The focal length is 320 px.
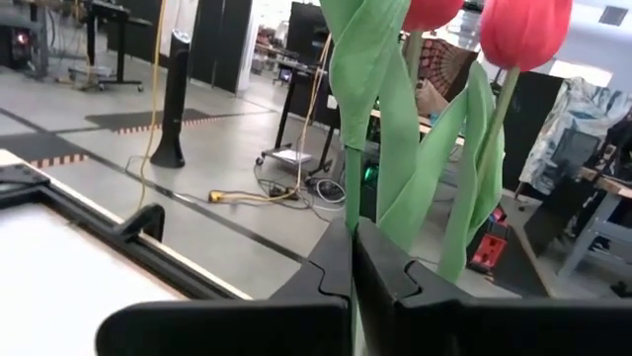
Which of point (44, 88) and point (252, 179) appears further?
point (44, 88)

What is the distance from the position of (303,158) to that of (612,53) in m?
3.840

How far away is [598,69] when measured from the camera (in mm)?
3755

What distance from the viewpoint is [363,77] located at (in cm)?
10.1

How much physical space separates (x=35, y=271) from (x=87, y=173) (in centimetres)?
218.7

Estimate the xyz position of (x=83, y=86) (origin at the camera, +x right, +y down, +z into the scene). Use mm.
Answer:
(-2763, -1089, 3657)

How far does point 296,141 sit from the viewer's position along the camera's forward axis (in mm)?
3430

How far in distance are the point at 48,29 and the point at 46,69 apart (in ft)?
2.039

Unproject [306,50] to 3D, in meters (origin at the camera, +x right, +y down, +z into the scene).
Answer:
(-0.116, -1.082, 2.659)

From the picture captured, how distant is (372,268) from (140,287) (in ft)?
1.128

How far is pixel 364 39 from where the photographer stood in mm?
98

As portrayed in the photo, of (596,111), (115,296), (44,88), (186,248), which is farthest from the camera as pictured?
(596,111)

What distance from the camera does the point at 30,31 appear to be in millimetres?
3549

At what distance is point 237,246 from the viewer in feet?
6.027

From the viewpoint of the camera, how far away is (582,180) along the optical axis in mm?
2758

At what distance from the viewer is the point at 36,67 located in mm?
3597

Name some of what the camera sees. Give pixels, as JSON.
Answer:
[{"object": "green tulip stem", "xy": [353, 178]}]

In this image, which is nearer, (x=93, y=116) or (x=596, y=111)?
(x=93, y=116)
